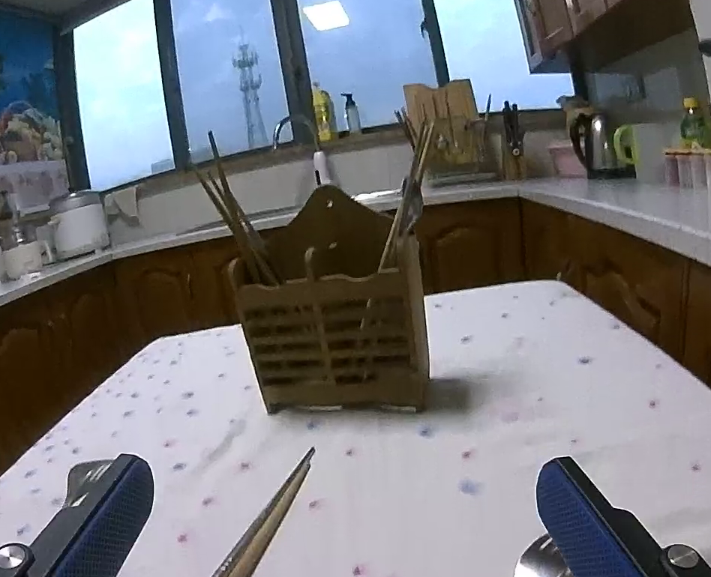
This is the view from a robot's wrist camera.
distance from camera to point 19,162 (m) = 1.63
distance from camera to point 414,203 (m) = 0.34
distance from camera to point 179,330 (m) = 1.43
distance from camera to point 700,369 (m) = 0.38
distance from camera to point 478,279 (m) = 1.26
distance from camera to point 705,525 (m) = 0.16
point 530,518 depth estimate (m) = 0.20
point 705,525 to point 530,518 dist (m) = 0.10
